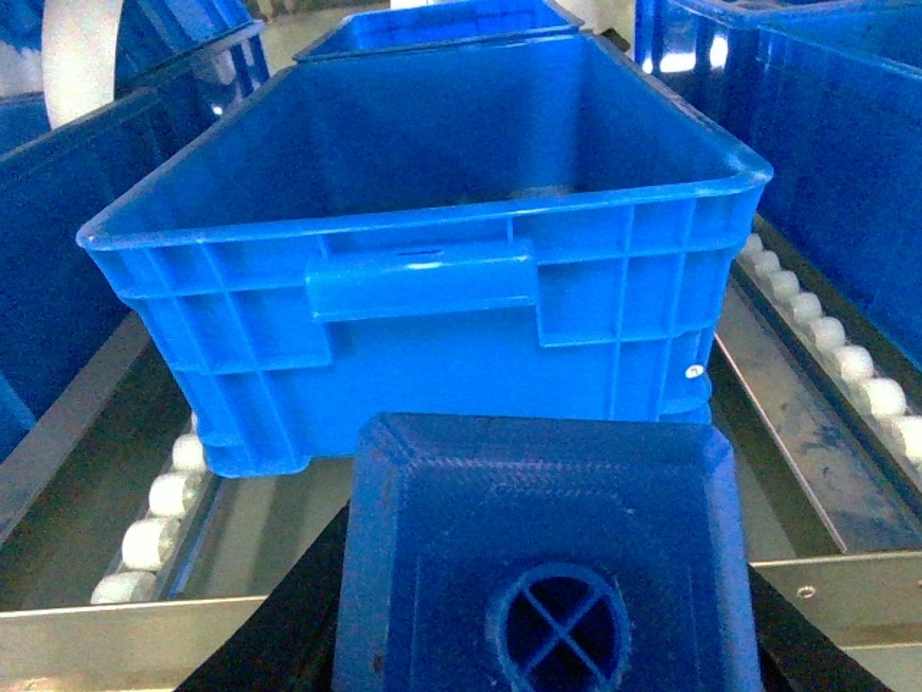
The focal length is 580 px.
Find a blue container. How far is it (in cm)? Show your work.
Location: (487, 229)
Edges: (115, 290), (754, 209)
Apparent size = √((754 − 115)² + (290 − 209)²) = 644 px
Real size ≈ 29.8 cm
Depth = focal length × real size ÷ apparent size = 580 × 29.8 ÷ 644 = 26.8 cm
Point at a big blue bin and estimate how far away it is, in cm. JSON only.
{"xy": [837, 126], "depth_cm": 44.8}
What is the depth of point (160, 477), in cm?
37.5
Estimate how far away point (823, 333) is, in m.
0.44
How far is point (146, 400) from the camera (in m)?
0.45
